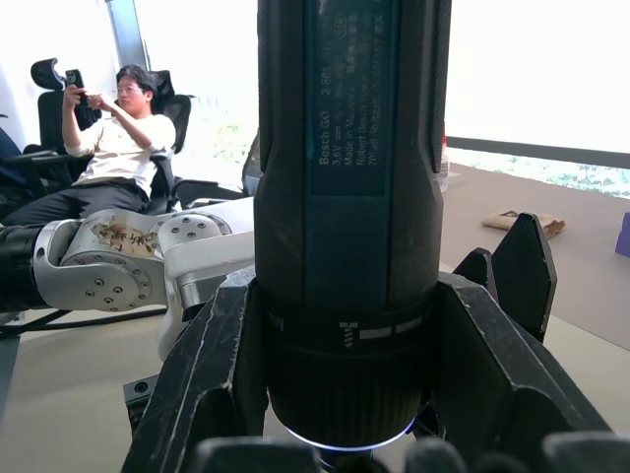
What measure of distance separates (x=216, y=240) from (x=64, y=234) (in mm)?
164

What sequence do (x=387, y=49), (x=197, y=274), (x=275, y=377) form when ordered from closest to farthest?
(x=387, y=49), (x=275, y=377), (x=197, y=274)

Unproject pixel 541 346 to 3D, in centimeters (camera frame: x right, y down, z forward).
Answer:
(3.7, 1.8, 6.2)

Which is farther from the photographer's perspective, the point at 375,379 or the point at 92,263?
the point at 92,263

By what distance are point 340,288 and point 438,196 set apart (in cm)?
2.5

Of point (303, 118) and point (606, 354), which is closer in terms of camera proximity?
point (303, 118)

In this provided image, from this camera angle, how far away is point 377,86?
62 millimetres

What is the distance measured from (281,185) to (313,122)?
0.012m

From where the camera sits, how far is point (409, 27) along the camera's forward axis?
6.1 centimetres

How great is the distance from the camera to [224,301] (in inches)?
2.87

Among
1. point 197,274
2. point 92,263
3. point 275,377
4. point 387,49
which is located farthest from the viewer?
point 92,263

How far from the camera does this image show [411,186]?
66mm

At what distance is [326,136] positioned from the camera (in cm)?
6.4

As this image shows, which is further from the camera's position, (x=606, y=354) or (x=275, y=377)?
(x=606, y=354)

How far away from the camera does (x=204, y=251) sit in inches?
6.60

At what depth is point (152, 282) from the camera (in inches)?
10.47

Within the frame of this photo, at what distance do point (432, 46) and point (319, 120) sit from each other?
0.022 m

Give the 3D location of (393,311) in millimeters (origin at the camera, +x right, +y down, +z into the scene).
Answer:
(14, 14, 70)

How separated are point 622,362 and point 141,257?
0.354 meters

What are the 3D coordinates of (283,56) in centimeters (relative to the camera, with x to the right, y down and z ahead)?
(-0.5, -3.0, 6.4)

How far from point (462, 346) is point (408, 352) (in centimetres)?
1.1

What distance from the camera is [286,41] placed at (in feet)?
0.208

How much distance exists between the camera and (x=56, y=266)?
0.252 metres
